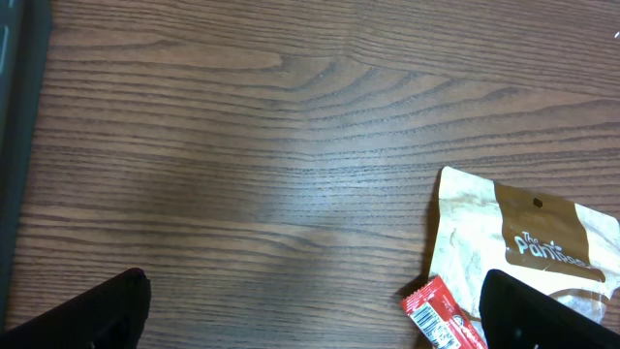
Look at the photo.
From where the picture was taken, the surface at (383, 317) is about 22.5 cm away.
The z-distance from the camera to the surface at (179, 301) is 21.1 cm.
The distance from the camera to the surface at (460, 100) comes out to 24.2 cm.
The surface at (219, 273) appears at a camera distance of 21.5 cm.
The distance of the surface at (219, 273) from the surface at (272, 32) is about 17.6 cm.
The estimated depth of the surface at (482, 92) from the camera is 24.4 cm.
